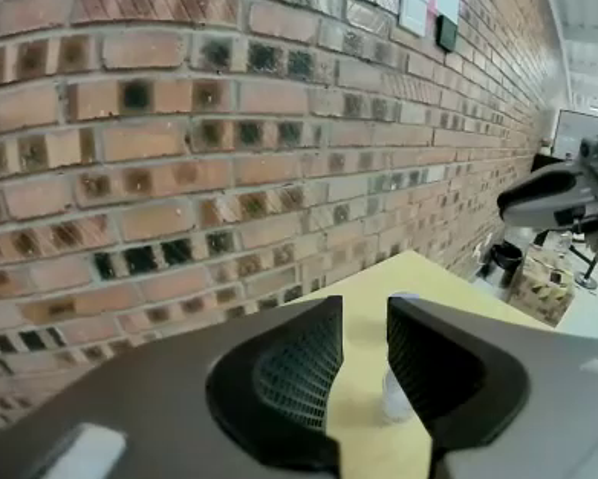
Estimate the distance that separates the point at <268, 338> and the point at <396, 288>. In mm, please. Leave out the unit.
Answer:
573
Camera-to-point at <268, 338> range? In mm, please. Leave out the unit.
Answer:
80
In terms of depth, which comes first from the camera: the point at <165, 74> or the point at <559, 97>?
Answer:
point at <165, 74>
